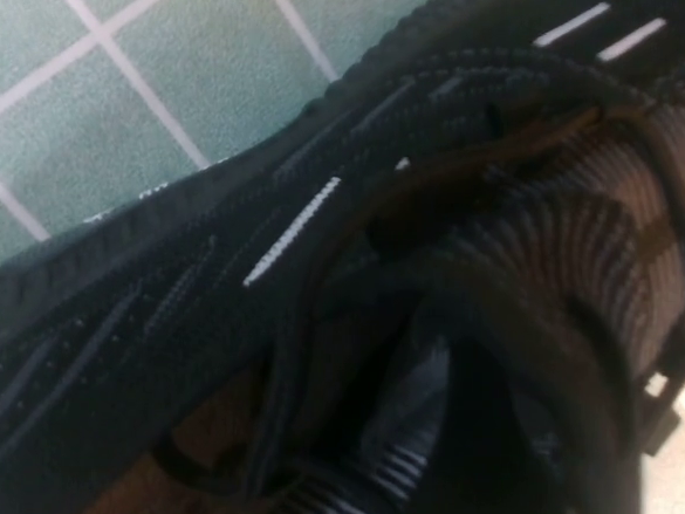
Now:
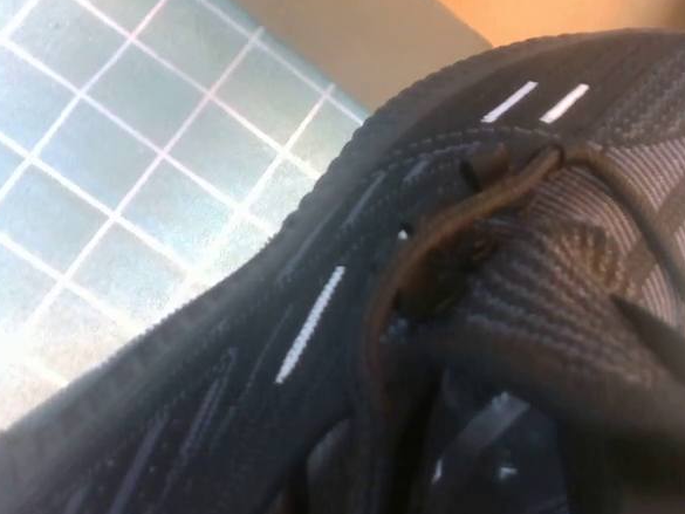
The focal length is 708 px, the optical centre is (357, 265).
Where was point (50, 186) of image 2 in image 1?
out of view
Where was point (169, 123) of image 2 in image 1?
out of view
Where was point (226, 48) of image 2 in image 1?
out of view
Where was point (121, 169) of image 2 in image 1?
out of view
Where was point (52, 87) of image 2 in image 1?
out of view
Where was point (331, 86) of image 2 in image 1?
out of view
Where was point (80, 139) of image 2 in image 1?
out of view
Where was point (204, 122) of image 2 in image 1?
out of view
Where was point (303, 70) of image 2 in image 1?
out of view
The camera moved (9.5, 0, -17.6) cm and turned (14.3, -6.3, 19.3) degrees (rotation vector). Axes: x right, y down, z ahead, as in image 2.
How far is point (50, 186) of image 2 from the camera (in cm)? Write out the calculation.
Same point in image 1: out of view, so can't triangulate
Estimated depth: about 35.6 cm
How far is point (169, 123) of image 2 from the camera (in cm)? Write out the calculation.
Same point in image 1: out of view, so can't triangulate
Estimated depth: about 37.3 cm
